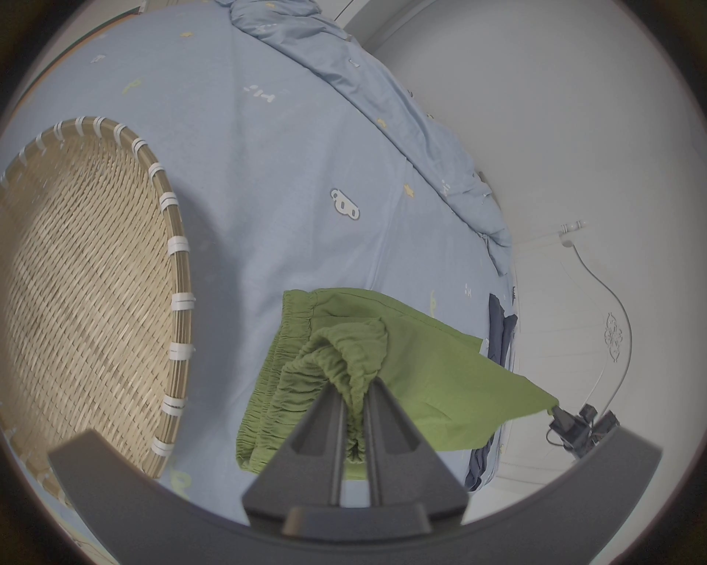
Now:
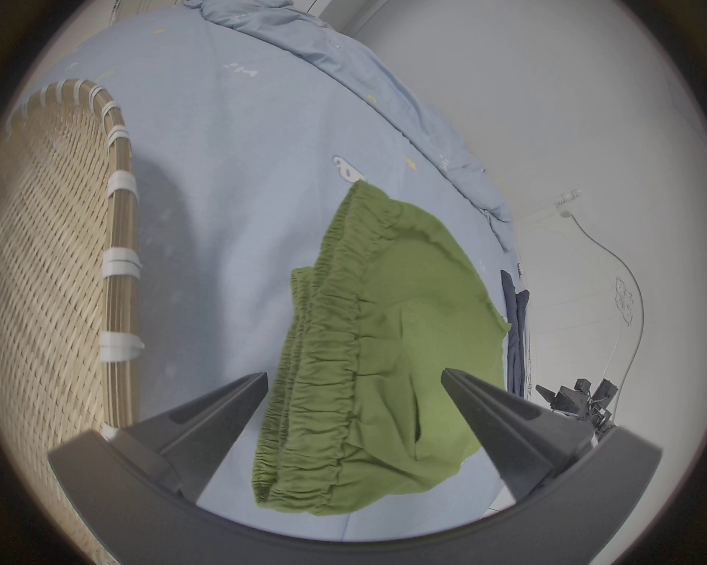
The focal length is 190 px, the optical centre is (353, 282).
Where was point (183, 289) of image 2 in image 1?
[206, 299]
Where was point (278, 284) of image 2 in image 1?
[273, 300]
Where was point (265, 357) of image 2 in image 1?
[259, 351]
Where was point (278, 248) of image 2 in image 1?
[275, 273]
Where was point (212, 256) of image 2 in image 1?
[227, 278]
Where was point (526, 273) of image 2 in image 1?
[520, 297]
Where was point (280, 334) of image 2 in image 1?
[270, 336]
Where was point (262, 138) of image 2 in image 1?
[271, 174]
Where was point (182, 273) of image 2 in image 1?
[206, 288]
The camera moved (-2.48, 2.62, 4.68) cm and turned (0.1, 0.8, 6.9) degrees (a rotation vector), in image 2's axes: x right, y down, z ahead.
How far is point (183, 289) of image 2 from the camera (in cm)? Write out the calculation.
Match in image 1: (206, 299)
Lens distortion: too large to triangulate
Depth by eye ~ 8.8 cm
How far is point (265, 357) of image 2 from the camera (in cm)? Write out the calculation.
Match in image 1: (259, 351)
Lens distortion: too large to triangulate
Depth by eye ~ 10.8 cm
